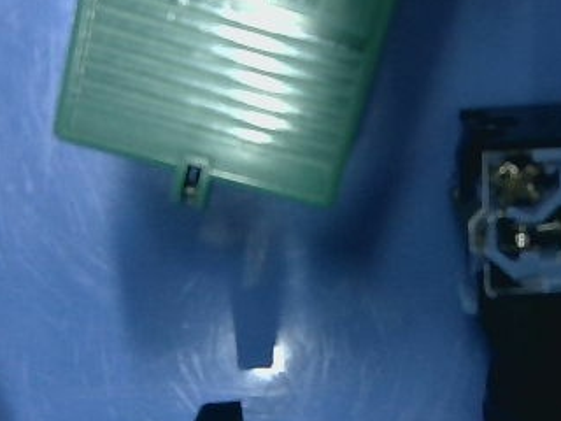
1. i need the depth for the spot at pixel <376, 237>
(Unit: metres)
Around 0.158 metres.
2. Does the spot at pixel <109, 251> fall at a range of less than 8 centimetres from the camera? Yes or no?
no
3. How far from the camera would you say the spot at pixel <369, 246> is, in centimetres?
It's 15.8 centimetres away.
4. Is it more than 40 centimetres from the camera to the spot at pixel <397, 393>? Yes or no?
no
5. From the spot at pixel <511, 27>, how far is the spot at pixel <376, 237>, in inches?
It's about 1.9 inches.
